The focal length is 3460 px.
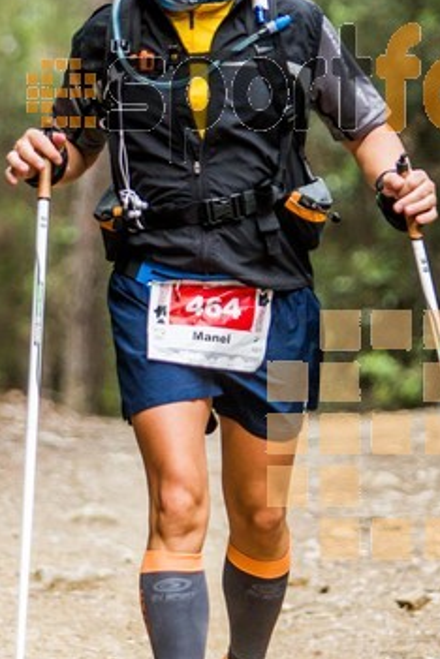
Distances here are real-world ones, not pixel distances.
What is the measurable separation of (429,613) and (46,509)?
558 cm

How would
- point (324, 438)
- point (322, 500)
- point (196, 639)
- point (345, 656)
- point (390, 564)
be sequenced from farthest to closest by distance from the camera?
point (324, 438), point (322, 500), point (390, 564), point (345, 656), point (196, 639)

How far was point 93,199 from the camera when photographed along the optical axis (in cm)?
4363

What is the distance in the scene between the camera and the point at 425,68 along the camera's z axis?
46.7 m

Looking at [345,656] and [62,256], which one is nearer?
[345,656]

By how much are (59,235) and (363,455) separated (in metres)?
30.4

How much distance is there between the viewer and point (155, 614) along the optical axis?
9.86 metres

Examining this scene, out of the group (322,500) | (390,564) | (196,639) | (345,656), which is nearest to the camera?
(196,639)

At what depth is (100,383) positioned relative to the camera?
4361cm

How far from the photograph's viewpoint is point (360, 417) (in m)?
31.0

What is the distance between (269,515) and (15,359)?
4403 cm

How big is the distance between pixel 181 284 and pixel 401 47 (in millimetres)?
36982

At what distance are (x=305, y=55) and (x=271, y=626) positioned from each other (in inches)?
73.5

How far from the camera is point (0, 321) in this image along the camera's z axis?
53.3 metres

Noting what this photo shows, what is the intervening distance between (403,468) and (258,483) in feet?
42.5

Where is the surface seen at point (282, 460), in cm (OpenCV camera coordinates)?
(19, 39, 1035)

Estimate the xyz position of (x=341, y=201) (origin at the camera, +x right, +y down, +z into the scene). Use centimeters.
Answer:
(174, -183, 4951)

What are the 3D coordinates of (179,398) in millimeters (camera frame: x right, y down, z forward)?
(-116, 200, 9920)

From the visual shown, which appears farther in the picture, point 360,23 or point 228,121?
point 360,23

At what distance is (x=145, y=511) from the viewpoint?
68.5ft

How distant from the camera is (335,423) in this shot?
28193 mm

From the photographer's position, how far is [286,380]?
10.2m

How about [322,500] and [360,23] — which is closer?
[322,500]
